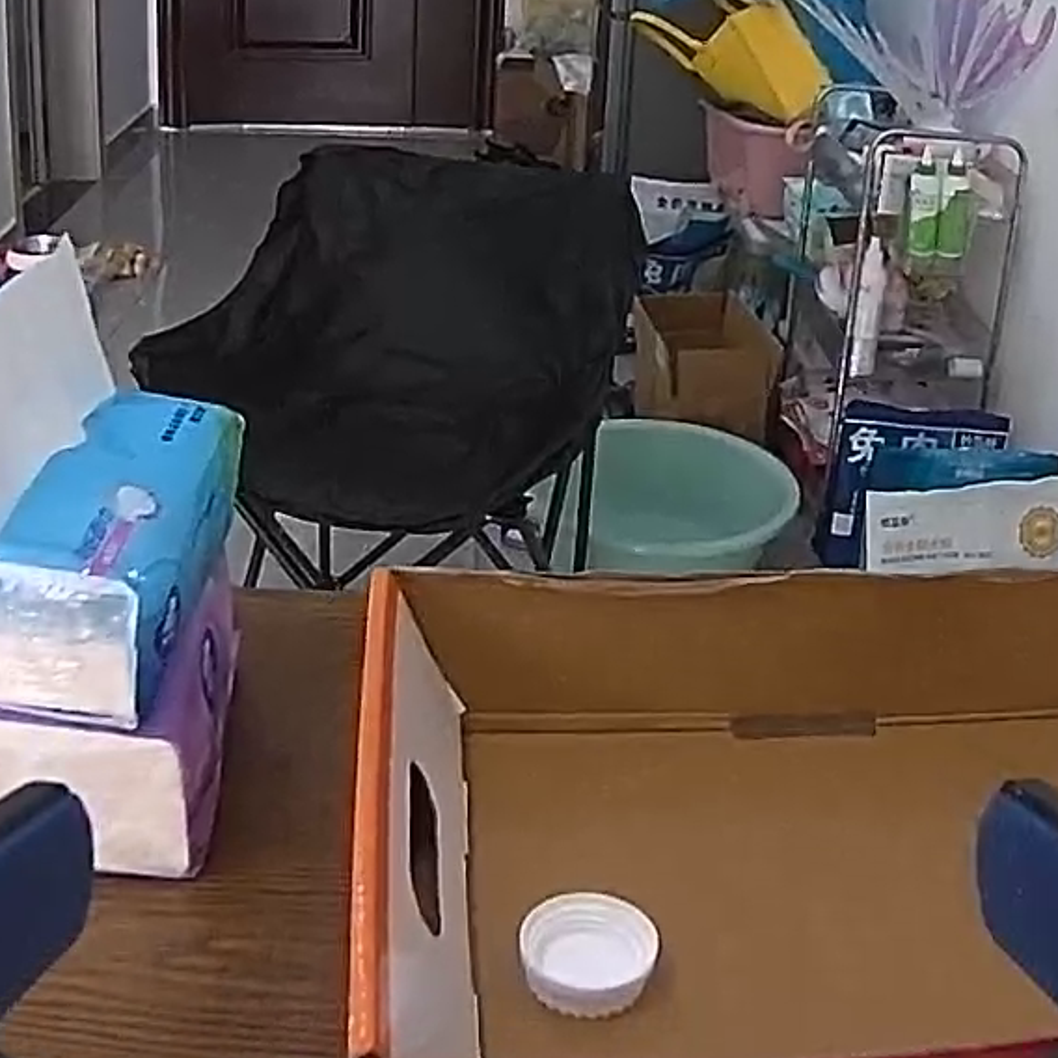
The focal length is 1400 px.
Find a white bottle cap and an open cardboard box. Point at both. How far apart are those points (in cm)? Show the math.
White bottle cap: pixel (589, 956), depth ≈ 39.1 cm
Open cardboard box: pixel (921, 664), depth ≈ 51.6 cm
Gap in the image plane ≈ 14.7 cm
Depth gap = 51.6 − 39.1 = 12.5 cm
Distance = √(gap in the image plane² + depth gap²) = √(14.7² + 12.5²) = 19.3 cm
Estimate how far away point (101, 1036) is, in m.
0.364
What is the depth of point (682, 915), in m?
0.430
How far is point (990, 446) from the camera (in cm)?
198.0
